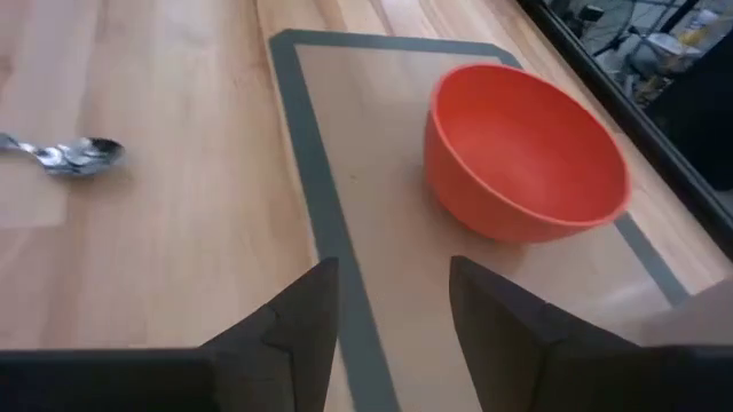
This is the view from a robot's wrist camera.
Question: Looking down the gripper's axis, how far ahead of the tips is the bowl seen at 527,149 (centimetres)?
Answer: Close to 22 cm.

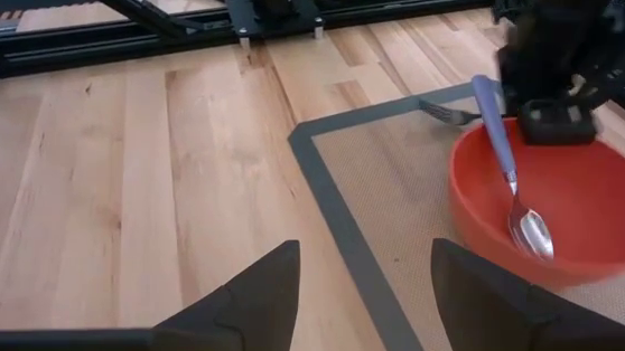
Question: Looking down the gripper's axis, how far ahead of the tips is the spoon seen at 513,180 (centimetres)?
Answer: Close to 18 cm.

